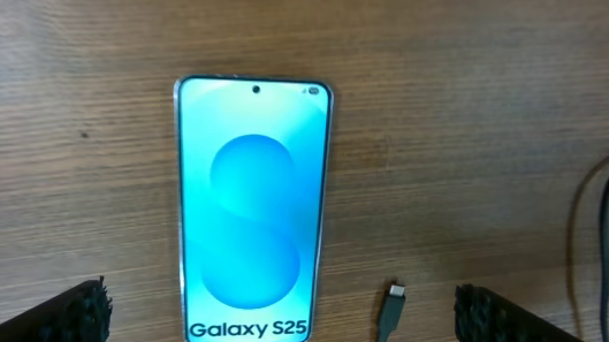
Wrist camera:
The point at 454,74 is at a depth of 7.5 inches.
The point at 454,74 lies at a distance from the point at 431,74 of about 0.5 inches.
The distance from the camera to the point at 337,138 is 7.5 inches.
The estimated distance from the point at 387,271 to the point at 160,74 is 6.3 inches.
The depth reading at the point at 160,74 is 6.5 inches.
